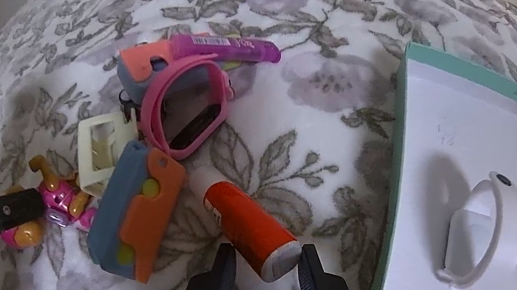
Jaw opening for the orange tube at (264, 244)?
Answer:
roughly 2.1cm
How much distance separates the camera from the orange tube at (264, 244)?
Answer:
roughly 10.8cm
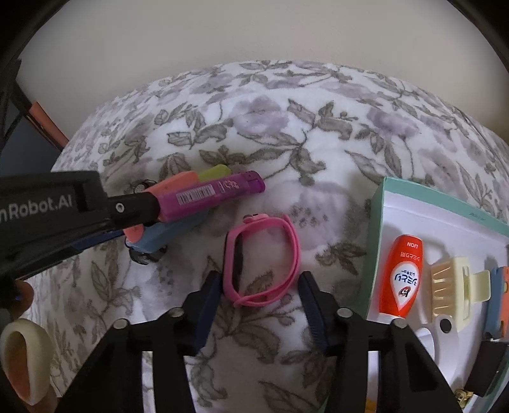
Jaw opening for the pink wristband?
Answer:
roughly 5.0cm
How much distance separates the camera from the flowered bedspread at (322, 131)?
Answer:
roughly 17.0cm
